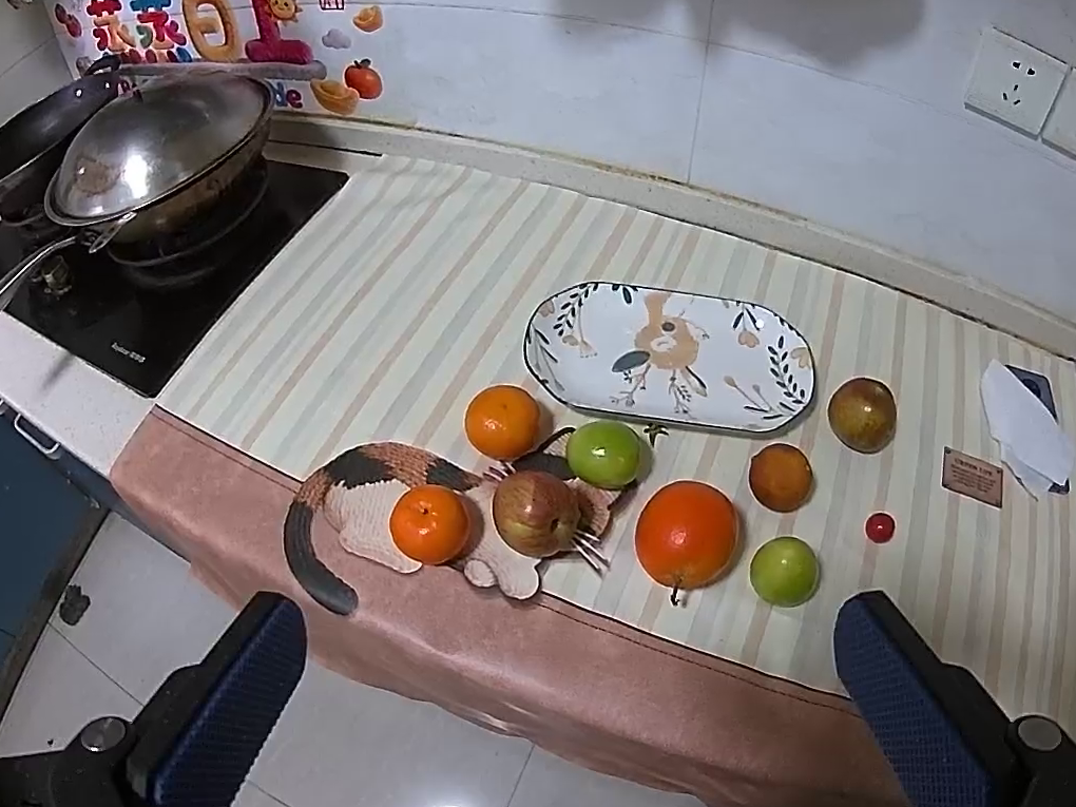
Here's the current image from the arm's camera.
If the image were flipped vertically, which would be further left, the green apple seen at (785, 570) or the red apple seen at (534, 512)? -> the red apple
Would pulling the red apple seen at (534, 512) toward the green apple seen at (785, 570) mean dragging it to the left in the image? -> no
